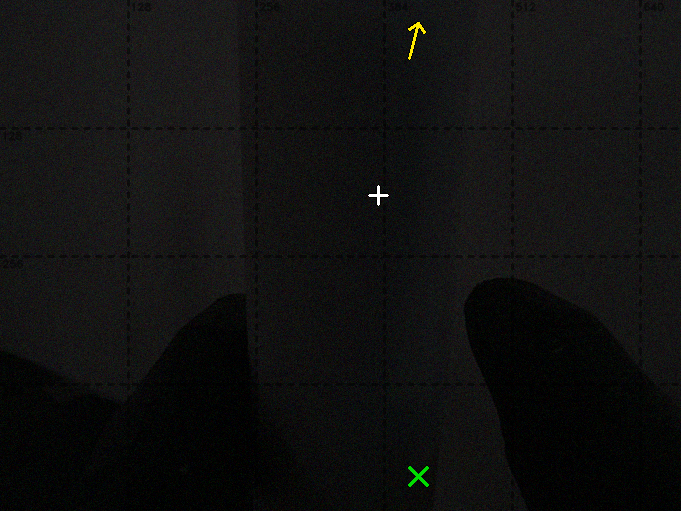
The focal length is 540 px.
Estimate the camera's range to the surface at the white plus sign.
66 mm
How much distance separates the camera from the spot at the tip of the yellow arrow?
63 mm
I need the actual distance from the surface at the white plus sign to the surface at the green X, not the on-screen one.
43 mm
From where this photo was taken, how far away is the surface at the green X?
80 mm
